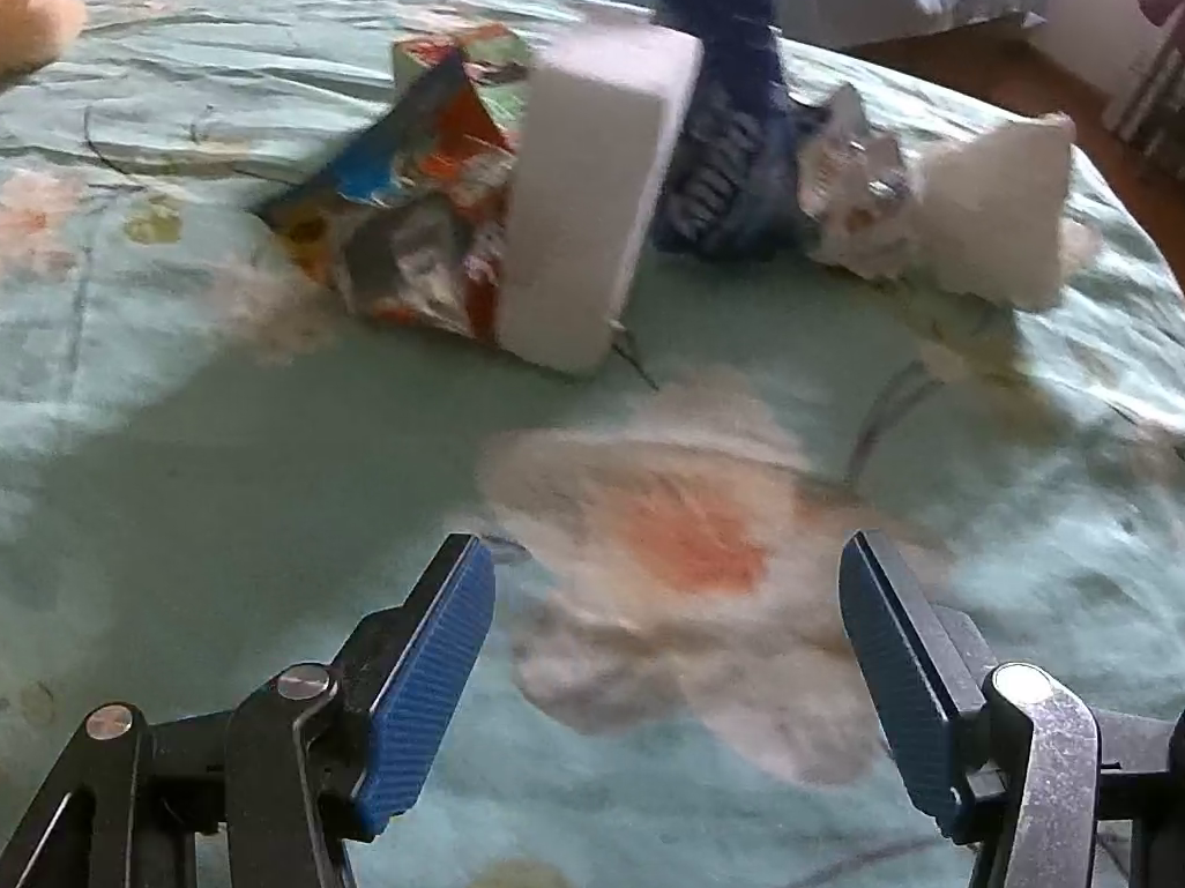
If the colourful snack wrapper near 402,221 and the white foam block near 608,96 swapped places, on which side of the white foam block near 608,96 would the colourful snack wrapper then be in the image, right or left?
right
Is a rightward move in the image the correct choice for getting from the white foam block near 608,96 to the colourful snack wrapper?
no
